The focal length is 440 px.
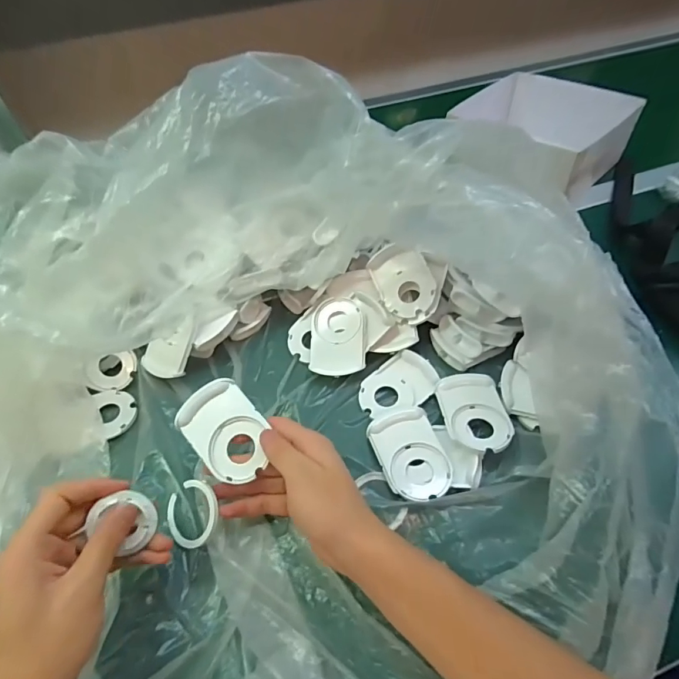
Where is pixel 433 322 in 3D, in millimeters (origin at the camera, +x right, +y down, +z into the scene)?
(105, -19, 485)

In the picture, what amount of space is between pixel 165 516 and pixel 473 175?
380 millimetres

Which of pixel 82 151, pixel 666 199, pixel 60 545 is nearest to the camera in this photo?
pixel 60 545

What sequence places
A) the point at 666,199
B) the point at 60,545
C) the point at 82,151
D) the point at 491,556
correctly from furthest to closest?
the point at 666,199 > the point at 82,151 > the point at 491,556 > the point at 60,545

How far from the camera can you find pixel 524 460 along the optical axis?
0.37 meters

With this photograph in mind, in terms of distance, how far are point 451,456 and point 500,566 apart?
94 millimetres

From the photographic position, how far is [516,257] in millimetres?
319

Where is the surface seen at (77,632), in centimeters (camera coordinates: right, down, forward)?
(-15.0, 16.8, 25.0)

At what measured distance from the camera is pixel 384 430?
40.2 centimetres

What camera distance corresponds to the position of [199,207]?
54.9 centimetres

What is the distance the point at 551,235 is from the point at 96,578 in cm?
37.9

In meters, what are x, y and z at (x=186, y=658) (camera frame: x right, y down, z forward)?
(-0.106, 0.222, 0.305)

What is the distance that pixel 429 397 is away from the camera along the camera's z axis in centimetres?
43.2

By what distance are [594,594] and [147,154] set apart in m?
0.49

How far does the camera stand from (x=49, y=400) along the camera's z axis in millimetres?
403

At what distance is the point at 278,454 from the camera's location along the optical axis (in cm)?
32.3

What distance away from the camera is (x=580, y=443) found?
30.6 centimetres

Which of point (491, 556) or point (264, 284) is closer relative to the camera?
point (491, 556)

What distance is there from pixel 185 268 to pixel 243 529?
295 millimetres

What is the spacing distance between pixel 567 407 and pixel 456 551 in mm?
138

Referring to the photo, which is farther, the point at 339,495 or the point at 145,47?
the point at 145,47

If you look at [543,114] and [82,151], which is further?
[543,114]

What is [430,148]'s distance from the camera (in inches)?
13.24
